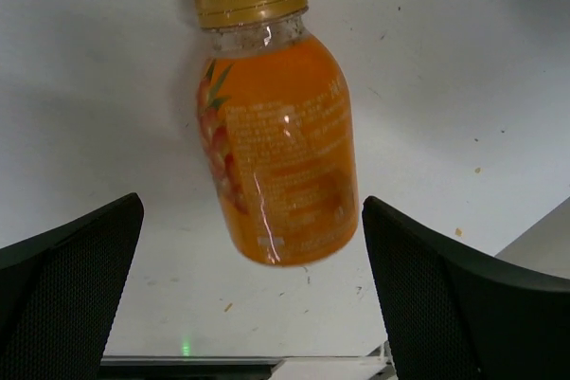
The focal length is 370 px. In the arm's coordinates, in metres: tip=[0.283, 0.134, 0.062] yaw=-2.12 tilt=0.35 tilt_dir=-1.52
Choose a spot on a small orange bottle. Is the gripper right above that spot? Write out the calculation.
Small orange bottle: pixel (280, 154)
Going straight down, the gripper lands at: (251, 200)
Error right in the image ≈ 0.009 m
Error up in the image ≈ 0.026 m
Image right, in the arm's axes = (cos(yaw), sin(yaw)) = (cos(-2.12), sin(-2.12)) = (-0.522, -0.853)
Image up, in the arm's axes = (-sin(yaw), cos(yaw)) = (0.853, -0.522)
Move = error right · image right + error up · image up = 0.009 · (-0.522, -0.853) + 0.026 · (0.853, -0.522) = (0.017, -0.021) m
Goal = tip + move = (0.283, 0.134) + (0.017, -0.021) = (0.300, 0.113) m
Length of the move = √(0.017² + (-0.021)²) = 0.027 m
Lined up (within 0.02 m)? 0.027 ≥ 0.02, so no
